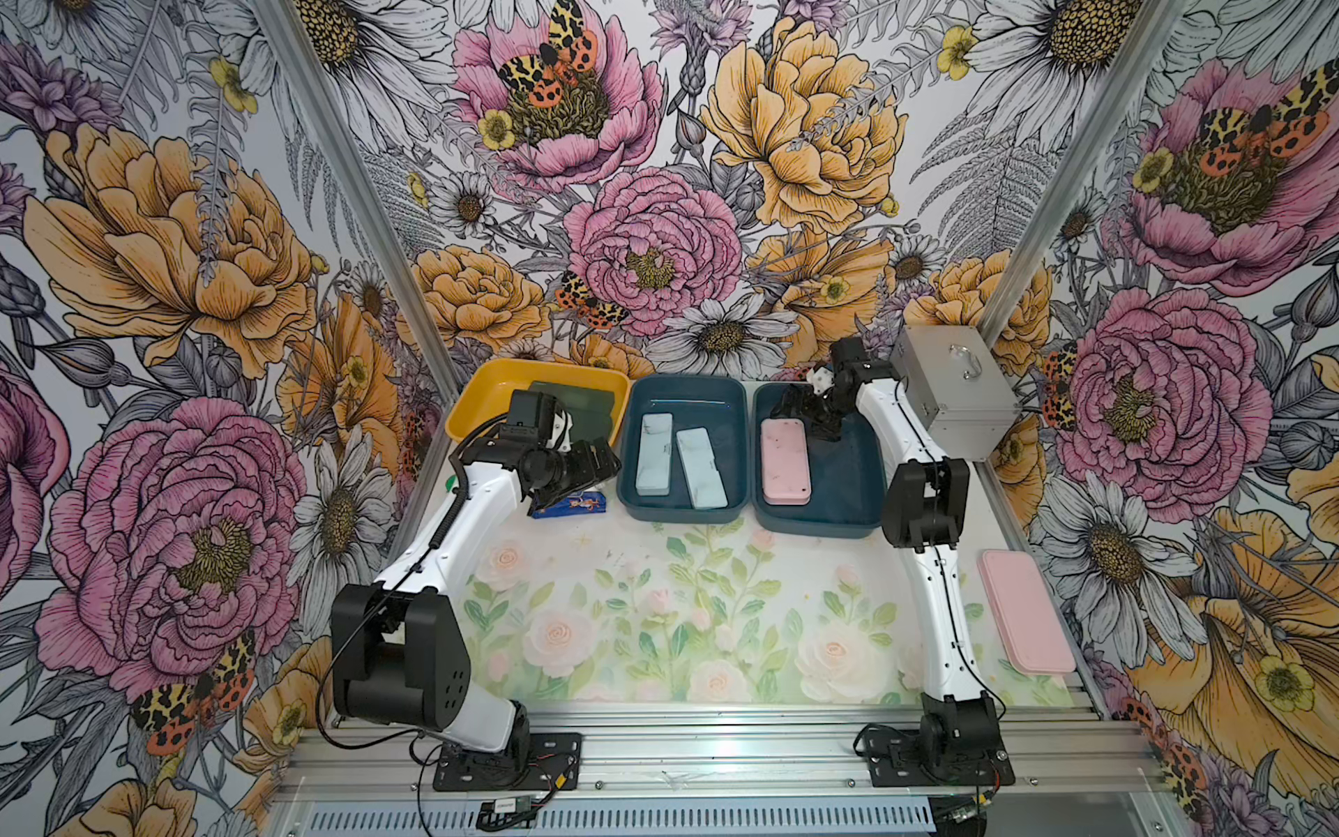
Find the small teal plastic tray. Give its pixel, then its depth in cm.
(647, 393), 113.4 cm
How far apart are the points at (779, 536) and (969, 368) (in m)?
0.512
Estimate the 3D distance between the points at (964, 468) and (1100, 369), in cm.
36.7
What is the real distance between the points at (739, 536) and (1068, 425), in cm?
60.9
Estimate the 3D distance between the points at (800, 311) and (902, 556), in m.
0.585
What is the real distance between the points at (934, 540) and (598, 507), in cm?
58.1
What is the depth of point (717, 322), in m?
1.146
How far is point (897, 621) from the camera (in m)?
0.892
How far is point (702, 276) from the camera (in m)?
1.055
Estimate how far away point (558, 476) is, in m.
0.733
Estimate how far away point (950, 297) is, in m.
1.100
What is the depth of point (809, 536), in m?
0.991
